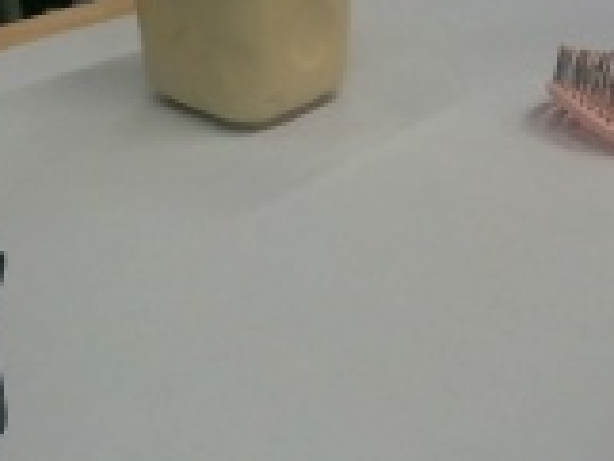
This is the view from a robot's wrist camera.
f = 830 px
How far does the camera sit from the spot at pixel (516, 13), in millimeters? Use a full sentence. The z-distance from the camera to the spot at pixel (516, 13) is 548 mm.
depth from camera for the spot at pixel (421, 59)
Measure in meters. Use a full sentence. The spot at pixel (421, 59) appears at a camera distance of 0.477 m.
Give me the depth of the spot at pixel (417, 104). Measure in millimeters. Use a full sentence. The camera sees the spot at pixel (417, 104) at a depth of 421 mm.
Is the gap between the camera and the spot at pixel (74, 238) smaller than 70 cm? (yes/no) yes
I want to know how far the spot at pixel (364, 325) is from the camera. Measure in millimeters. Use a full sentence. The spot at pixel (364, 325) sits 268 mm from the camera.
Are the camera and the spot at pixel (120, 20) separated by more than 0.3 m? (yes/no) yes
